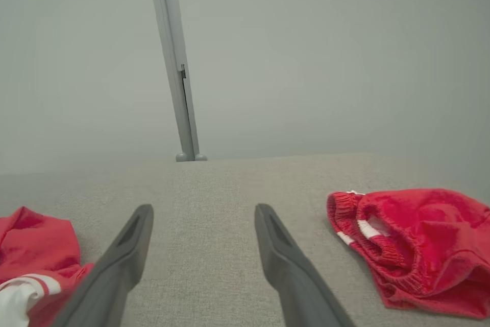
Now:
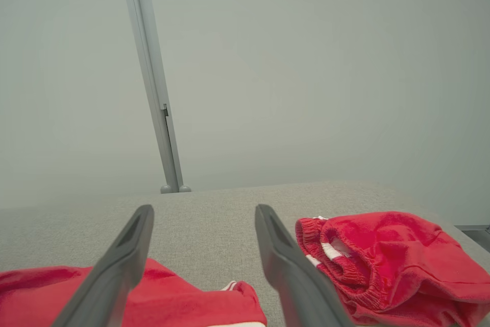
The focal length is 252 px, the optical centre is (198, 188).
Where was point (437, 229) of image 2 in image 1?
[487, 210]
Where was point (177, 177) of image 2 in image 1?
[194, 144]
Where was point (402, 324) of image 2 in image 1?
[444, 311]
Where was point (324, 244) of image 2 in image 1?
[360, 222]
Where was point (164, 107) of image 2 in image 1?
[181, 68]
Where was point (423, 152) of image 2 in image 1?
[461, 125]
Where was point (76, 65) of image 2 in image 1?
[88, 20]
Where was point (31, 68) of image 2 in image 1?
[40, 24]
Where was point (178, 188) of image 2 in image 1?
[194, 156]
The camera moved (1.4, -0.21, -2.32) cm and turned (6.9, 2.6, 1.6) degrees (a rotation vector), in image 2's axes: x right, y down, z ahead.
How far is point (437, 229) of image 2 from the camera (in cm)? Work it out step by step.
Same point in image 1: (487, 210)
Lens distortion: too large to triangulate
Estimated depth ≈ 26.8 cm
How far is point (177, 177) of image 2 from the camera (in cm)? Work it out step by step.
Same point in image 1: (194, 144)
Lens distortion: small
With the camera's turn undone = (194, 144) rotated by (-6.9, -2.6, -1.6) degrees = (182, 175)
Disparity in x = 182 - 177 = 5 px, too small to triangulate
Estimated depth ≈ 83.0 cm
